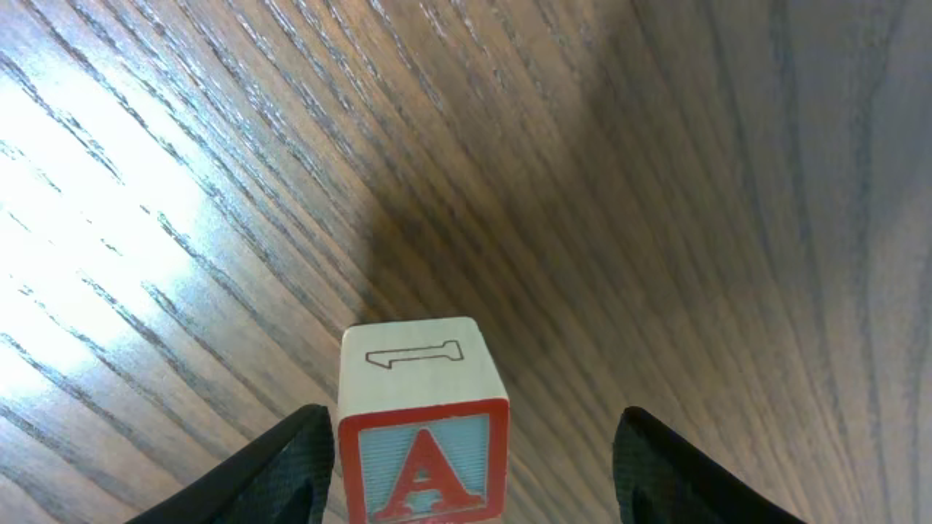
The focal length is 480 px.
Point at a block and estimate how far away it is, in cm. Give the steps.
Location: (423, 419)
Endpoints: (338, 420), (508, 420)
Size in the image = 508 − 338 = 170 px
True size ≈ 3.0 cm
Distance from the camera = focal length × true size / size in the image = 480 × 3.0 / 170 = 8.5 cm
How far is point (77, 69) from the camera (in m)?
0.079
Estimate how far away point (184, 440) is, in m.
0.108
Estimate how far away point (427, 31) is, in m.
0.088
